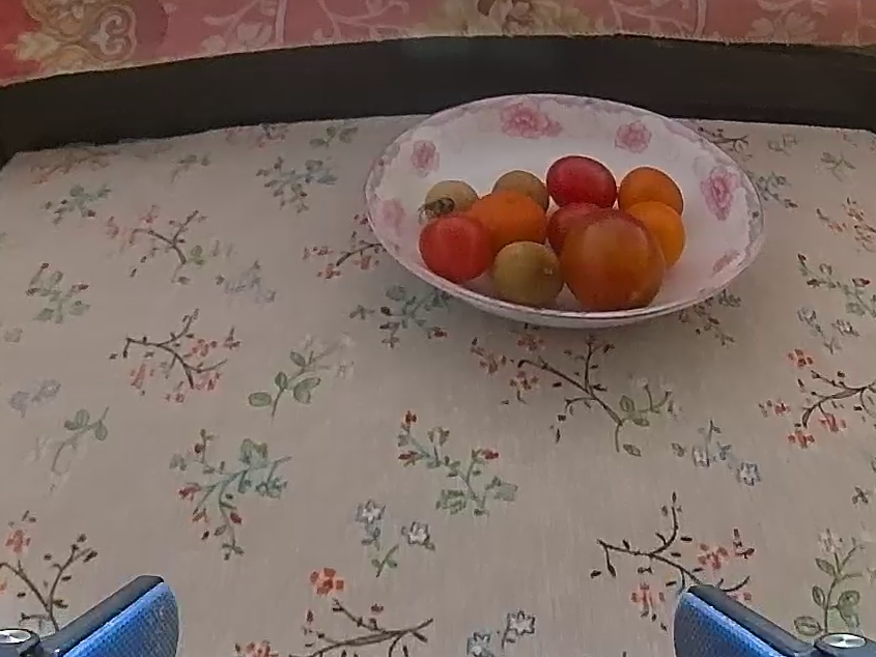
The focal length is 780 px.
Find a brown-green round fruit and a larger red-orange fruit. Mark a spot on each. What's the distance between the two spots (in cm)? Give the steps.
Brown-green round fruit: pixel (523, 272), depth: about 30.1 cm
Larger red-orange fruit: pixel (609, 262), depth: about 28.7 cm
Offset in the image plane: about 3.2 cm
Depth offset = 30.1 - 28.7 = 1.4 cm
Distance = sqrt(offset in the image plane^2 + depth offset^2) = sqrt(3.2^2 + 1.4^2) = 3.5 cm
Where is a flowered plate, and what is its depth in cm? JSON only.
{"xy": [476, 141], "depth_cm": 39.0}
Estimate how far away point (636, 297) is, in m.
0.290
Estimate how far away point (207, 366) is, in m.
0.313
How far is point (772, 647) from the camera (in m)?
0.103
